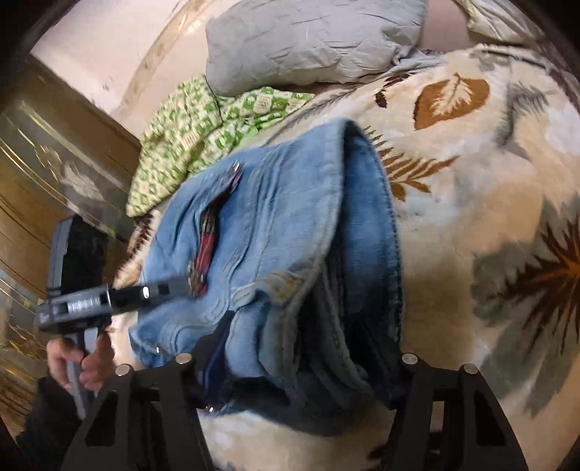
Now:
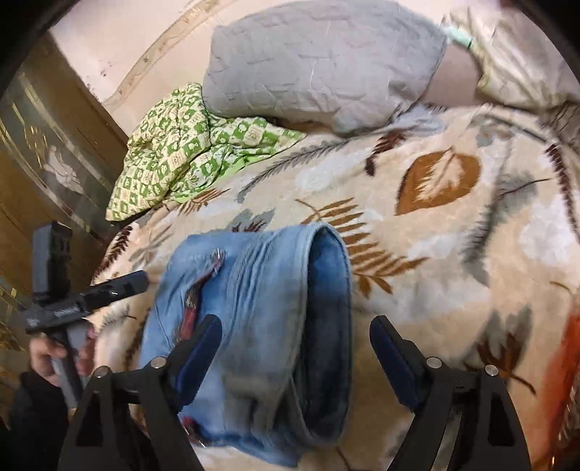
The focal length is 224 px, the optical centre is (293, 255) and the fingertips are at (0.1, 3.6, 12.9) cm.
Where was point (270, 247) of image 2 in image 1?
[293, 147]
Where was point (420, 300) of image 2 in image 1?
[463, 186]
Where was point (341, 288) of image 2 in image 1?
[376, 187]
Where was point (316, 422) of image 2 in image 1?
[359, 355]
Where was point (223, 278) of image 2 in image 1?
[241, 189]
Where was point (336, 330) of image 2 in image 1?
[377, 231]
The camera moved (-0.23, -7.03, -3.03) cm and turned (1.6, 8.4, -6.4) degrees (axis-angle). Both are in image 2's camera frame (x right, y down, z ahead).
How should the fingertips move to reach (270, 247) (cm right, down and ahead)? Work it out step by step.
In image 1: (293, 147)
Lens distortion: too large to triangulate
Estimated depth ~ 18.2 cm
Right of the camera = (x - centre x) * depth / focal length = (270 - 293) * 18.2 / 224 = -1.9 cm
Down from the camera = (y - centre y) * depth / focal length = (247 - 255) * 18.2 / 224 = -0.7 cm
Offset = (right, down, depth) - fingertips = (-1.9, -0.7, 18.2) - (0.1, 3.6, 12.9) = (-2.0, -4.3, 5.3) cm
If I closed now, would that point be between the fingertips? no
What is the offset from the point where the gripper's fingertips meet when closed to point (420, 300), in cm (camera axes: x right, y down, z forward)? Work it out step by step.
In image 1: (463, 186)
Lens distortion: too large to triangulate
Estimated depth ~ 16.7 cm
Right of the camera ~ 10.9 cm
Down from the camera ~ 3.9 cm
Offset = (right, down, depth) - fingertips = (10.9, 3.9, 16.7) - (0.1, 3.6, 12.9) = (10.8, 0.3, 3.8) cm
If I closed now, would that point be between the fingertips? no
